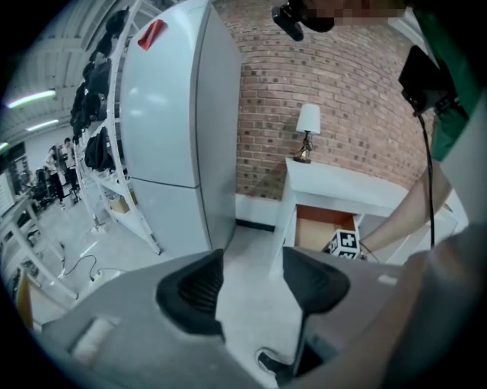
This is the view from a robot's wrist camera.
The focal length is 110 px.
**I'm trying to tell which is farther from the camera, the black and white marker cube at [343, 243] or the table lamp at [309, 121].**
table lamp

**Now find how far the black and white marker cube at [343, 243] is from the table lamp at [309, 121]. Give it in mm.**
661

